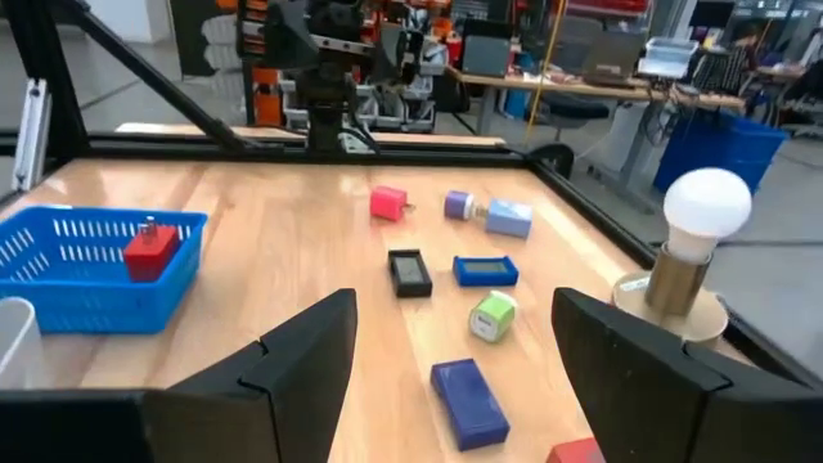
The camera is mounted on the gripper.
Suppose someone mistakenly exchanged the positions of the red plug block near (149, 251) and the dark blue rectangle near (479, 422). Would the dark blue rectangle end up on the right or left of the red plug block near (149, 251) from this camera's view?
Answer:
Left.
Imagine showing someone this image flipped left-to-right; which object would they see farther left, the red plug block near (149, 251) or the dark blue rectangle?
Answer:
The dark blue rectangle.
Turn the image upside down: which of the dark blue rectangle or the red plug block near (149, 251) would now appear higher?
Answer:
The dark blue rectangle.
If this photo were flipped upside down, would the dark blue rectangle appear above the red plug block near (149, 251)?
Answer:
Yes.
